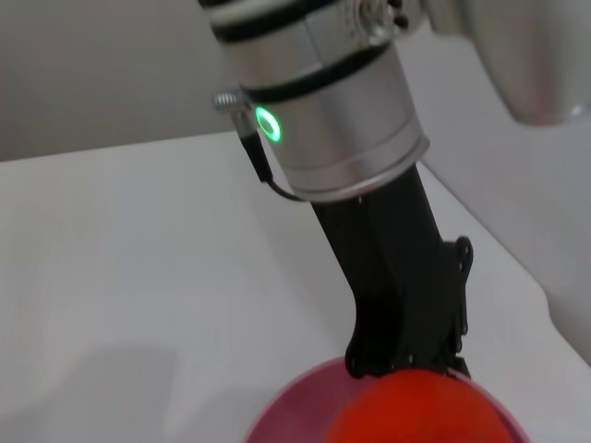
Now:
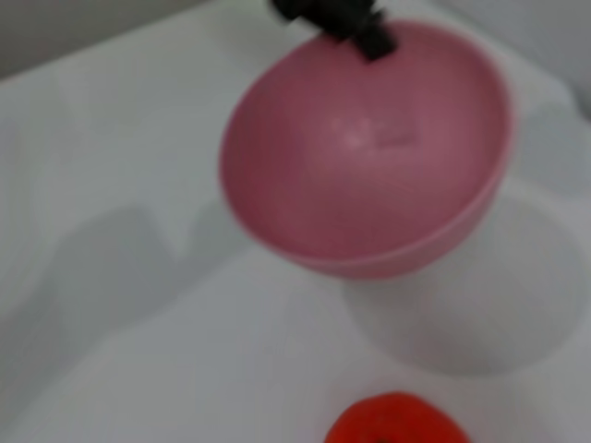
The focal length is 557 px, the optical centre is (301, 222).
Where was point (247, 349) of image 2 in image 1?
out of view
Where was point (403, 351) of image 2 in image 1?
out of view
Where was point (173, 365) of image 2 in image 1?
out of view
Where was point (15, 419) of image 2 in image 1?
out of view
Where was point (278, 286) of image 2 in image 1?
out of view
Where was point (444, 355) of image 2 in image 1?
out of view
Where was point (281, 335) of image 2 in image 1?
out of view
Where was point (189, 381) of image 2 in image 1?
out of view
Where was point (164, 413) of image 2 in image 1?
out of view
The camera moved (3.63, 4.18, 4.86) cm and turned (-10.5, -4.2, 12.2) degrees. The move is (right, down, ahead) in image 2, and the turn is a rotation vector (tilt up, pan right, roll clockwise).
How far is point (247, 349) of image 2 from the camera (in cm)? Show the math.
Same point in image 1: out of view, so can't triangulate
Estimated depth ≈ 36.8 cm
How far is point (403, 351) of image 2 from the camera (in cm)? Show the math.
Same point in image 1: out of view, so can't triangulate
Estimated depth ≈ 34.4 cm
